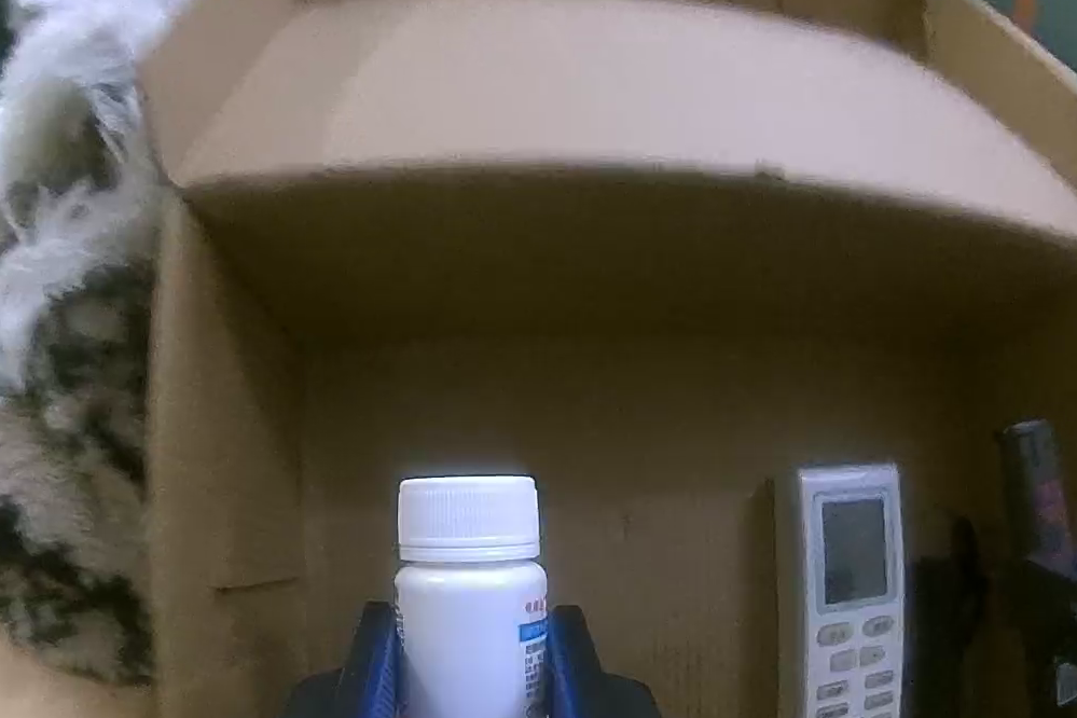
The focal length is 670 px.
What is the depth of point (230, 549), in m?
0.145
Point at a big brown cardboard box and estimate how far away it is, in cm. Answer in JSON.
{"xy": [649, 208], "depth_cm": 13.3}
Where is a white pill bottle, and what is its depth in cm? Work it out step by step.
Location: (469, 588)
Edges: (397, 618), (546, 609)
Size in pixels = √((546 − 397)² + (618 − 609)²) = 149 px
Real size ≈ 2.5 cm
Depth = focal length × real size ÷ size in pixels = 670 × 2.5 ÷ 149 = 11.2 cm
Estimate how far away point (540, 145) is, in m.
0.124
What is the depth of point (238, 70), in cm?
15.5
